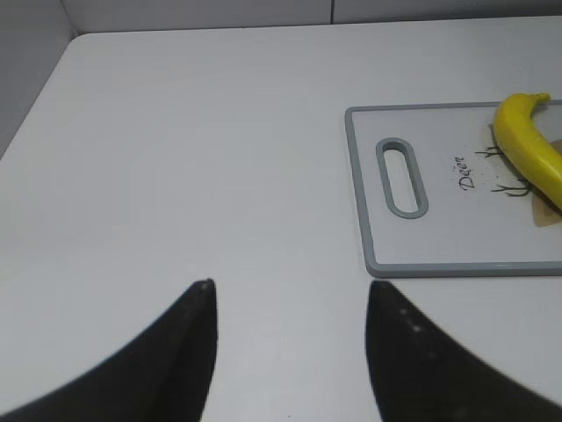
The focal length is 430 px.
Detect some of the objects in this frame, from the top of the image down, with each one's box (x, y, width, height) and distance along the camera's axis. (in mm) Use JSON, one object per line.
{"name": "yellow banana", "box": [493, 93, 69, 116], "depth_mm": 437}
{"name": "white cutting board", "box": [346, 102, 216, 175], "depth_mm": 403}

